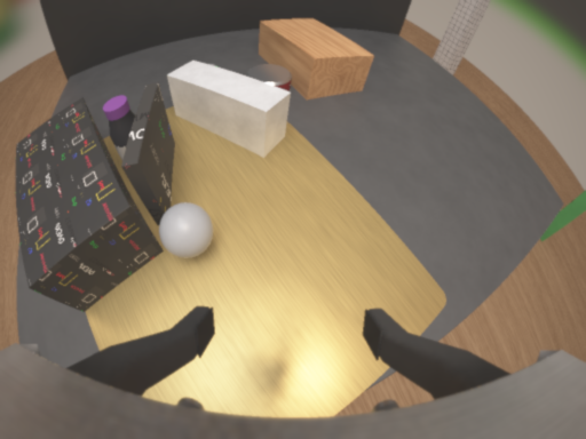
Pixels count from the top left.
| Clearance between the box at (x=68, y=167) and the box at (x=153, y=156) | 1.0 centimetres |
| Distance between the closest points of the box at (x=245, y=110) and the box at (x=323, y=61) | 11.5 centimetres |
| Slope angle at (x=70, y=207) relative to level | 0 deg |
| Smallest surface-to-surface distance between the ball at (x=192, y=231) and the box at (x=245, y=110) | 12.7 centimetres |
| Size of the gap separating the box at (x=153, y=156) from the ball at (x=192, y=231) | 1.0 centimetres |
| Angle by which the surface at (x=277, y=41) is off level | 89 deg |
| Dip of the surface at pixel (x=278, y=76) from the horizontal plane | 1 deg |
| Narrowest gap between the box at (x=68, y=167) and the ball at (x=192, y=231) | 0.7 centimetres |
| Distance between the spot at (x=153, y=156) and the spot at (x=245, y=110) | 12.8 centimetres |
